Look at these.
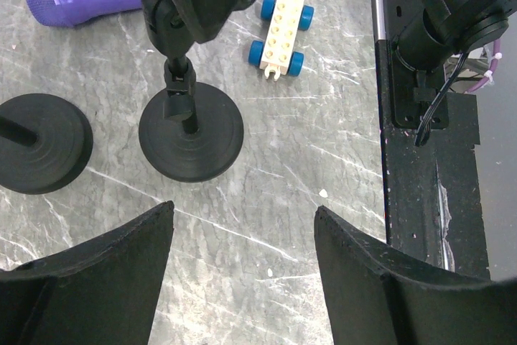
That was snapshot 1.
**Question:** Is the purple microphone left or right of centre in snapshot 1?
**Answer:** left

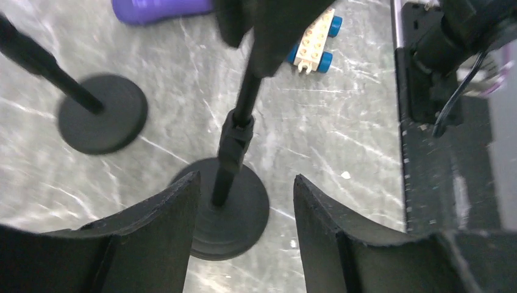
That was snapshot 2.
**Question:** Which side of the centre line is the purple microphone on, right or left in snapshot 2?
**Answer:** left

